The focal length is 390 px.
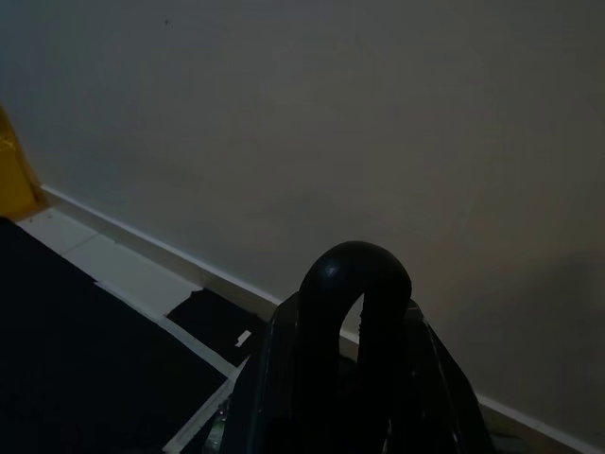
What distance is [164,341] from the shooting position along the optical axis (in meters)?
0.918

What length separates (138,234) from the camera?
45.25 inches

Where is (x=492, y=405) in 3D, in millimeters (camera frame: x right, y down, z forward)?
(338, 325, 682)

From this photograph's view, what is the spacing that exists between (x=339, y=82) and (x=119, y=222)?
0.926 metres

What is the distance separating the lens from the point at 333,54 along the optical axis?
1.753 feet

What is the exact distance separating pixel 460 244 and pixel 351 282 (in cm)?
54.2

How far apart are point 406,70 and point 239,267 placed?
1.991 ft

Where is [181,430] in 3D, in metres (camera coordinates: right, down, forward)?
(-0.246, 0.406, 0.748)

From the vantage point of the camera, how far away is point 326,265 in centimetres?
7.8

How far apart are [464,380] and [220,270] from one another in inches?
37.49

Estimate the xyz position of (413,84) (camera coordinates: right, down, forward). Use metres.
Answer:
(0.140, -0.183, 0.495)

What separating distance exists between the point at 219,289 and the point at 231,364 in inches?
8.72

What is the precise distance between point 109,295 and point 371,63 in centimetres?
93.0

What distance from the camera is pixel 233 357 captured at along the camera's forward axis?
0.878 meters

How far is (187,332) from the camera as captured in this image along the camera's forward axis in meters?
0.940

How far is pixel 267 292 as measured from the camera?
36.07 inches

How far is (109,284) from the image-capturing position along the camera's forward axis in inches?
43.12

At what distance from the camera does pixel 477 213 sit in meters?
0.532

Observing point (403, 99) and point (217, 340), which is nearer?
point (403, 99)

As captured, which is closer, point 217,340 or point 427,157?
point 427,157
